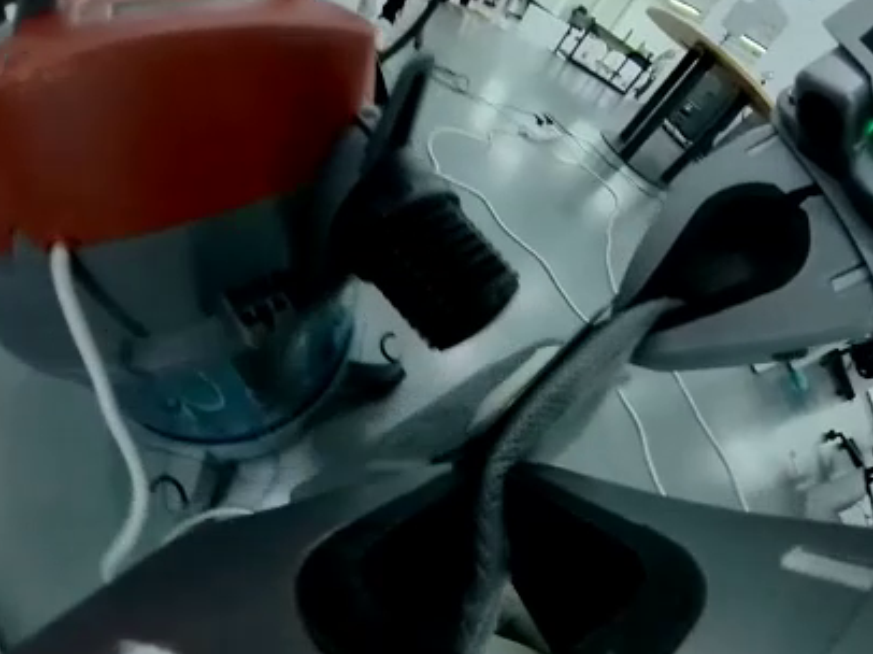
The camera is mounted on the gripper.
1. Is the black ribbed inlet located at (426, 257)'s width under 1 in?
Nope.
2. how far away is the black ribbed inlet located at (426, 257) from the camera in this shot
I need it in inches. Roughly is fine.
5 in.
